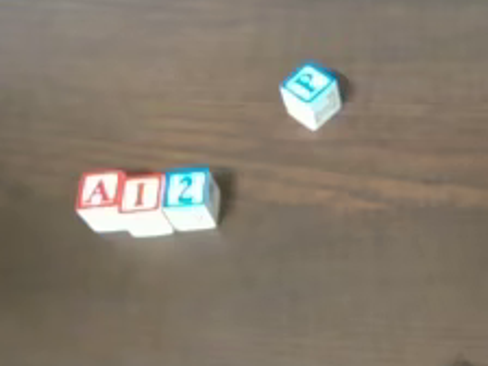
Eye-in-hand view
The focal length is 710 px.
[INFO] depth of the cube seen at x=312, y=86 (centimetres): 49.4
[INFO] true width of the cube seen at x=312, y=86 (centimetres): 4.0
